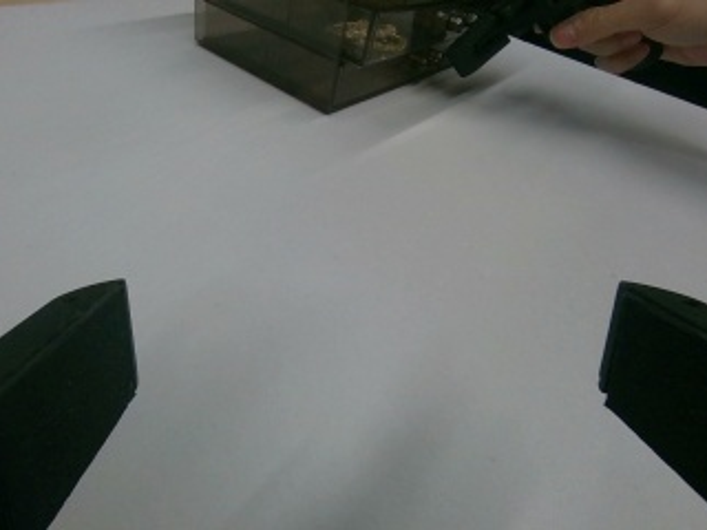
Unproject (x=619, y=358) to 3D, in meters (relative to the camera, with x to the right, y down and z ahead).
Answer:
(0.043, 0.015, 0.081)

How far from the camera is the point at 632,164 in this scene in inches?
14.51

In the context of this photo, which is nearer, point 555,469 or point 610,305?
point 555,469

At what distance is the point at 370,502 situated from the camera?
0.478ft

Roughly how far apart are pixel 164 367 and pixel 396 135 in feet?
0.719

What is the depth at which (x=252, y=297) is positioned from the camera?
0.192 m

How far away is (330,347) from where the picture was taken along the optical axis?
0.184 meters

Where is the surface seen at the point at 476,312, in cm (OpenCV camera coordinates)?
(5.4, 2.1, 21.6)

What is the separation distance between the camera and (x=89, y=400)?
0.235 feet

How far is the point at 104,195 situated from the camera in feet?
0.703

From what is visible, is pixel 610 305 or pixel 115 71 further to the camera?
pixel 115 71

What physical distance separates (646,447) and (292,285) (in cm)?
14.9

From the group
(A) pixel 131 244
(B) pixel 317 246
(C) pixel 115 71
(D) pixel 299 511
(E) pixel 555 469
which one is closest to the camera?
(D) pixel 299 511

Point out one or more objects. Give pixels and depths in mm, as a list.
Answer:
- box [321,49]: 294 mm

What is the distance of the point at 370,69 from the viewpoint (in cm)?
32.4

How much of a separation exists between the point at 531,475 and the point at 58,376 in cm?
15.3

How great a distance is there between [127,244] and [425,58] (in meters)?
0.281

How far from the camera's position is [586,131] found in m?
0.395
